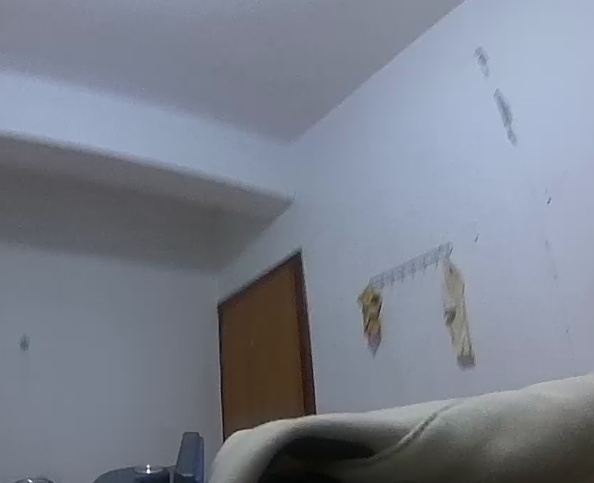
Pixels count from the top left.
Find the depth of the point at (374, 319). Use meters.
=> 2.11 m
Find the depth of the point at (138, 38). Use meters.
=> 2.22 m
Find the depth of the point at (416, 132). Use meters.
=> 2.14 m
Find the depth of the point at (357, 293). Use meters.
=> 2.23 m
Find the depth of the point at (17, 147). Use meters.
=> 2.26 m
